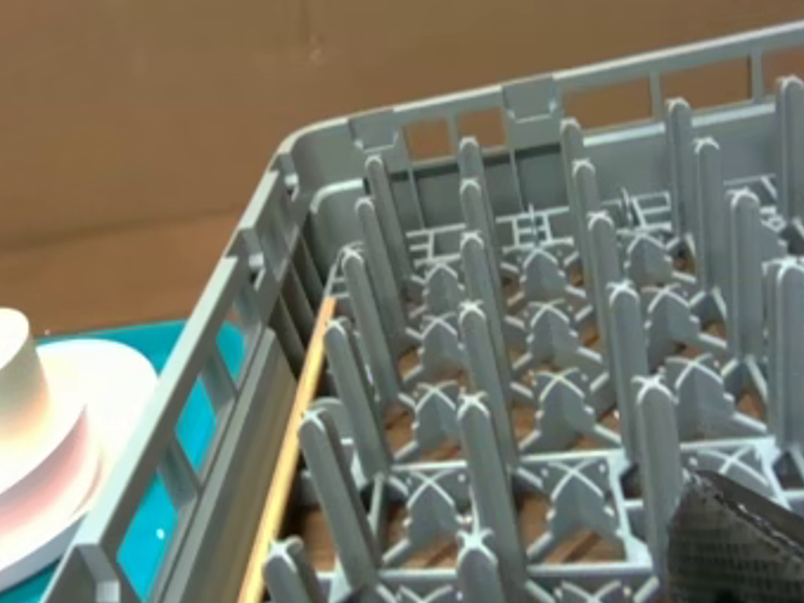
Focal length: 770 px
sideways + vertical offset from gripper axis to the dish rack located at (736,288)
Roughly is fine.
18 cm to the right / 9 cm down.
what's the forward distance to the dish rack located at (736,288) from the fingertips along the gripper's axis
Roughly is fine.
Approx. 21 cm.
